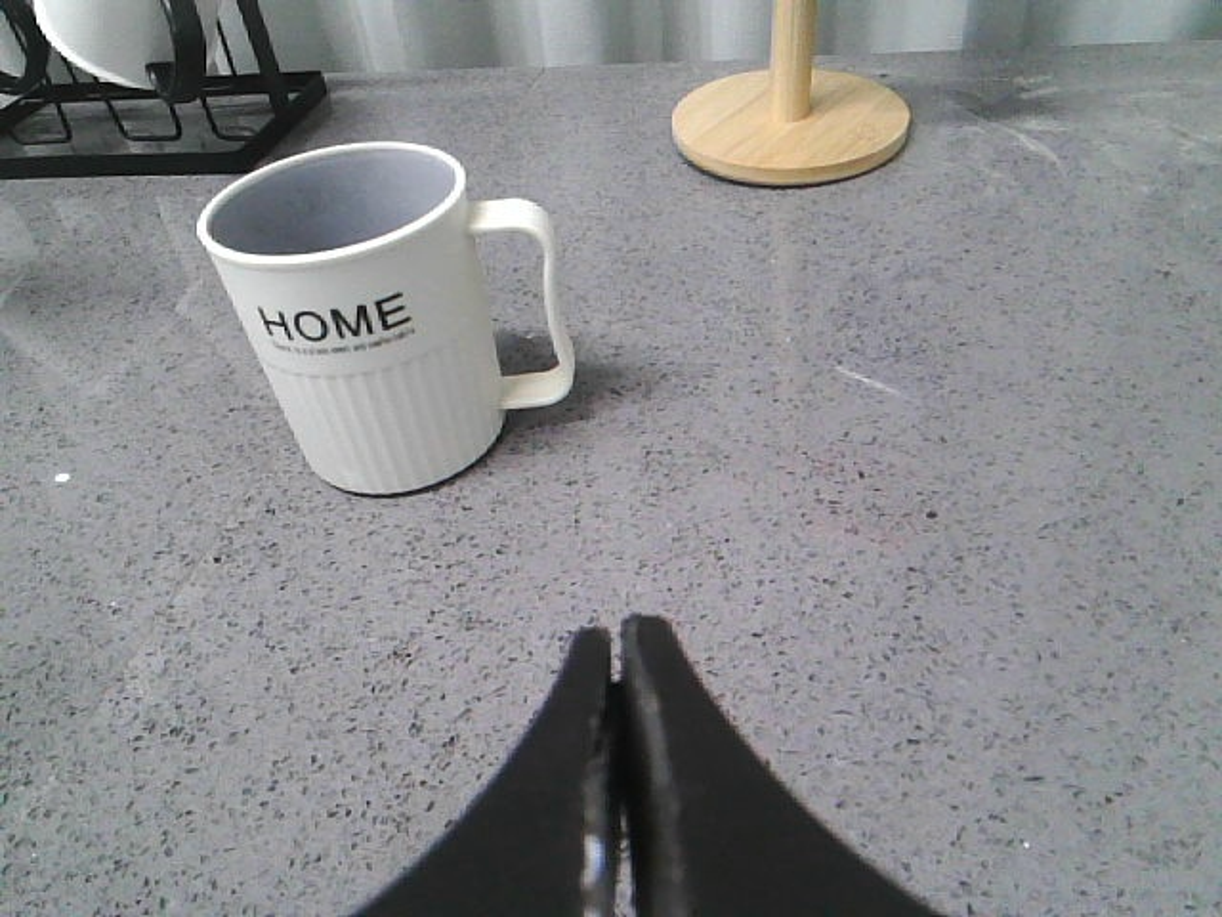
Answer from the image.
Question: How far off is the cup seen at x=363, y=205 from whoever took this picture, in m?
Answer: 0.334 m

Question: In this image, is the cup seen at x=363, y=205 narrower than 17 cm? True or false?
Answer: true

